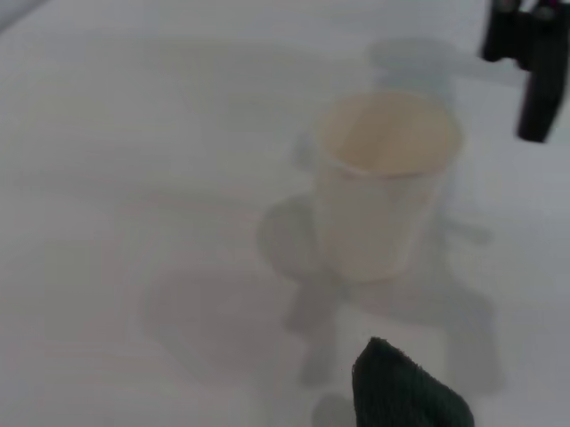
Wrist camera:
Query: The translucent whitish cup near (386, 144), length end to end?
Result: At full length, the translucent whitish cup near (386, 144) measures close to 3.9 inches.
Query: How wide does the hand have to open to take the translucent whitish cup near (386, 144)?
Result: The true width of the translucent whitish cup near (386, 144) is 2.4 inches.
Query: Depth of the translucent whitish cup near (386, 144) from the viewer?
Result: Measured from the camera, the translucent whitish cup near (386, 144) is 11.2 inches away.
